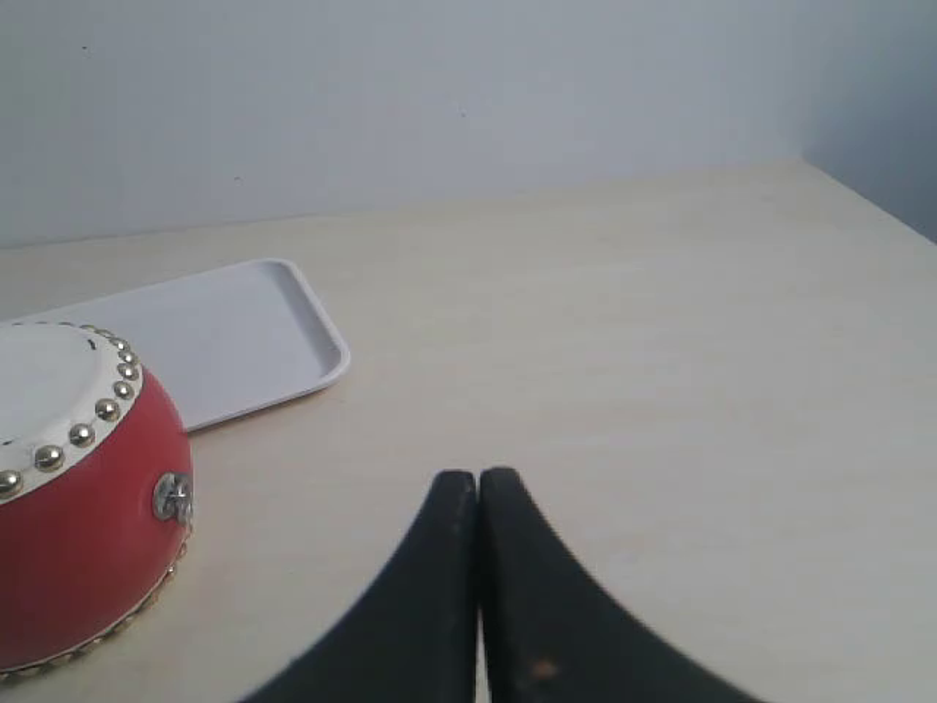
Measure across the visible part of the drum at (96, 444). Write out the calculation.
Actual span ≈ 13.1 cm
Endpoints: (96, 328), (96, 642)
Apparent span = 642 − 328 = 314 px
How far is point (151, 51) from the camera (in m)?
0.58
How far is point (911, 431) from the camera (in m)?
0.39
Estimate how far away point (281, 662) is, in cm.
30.1
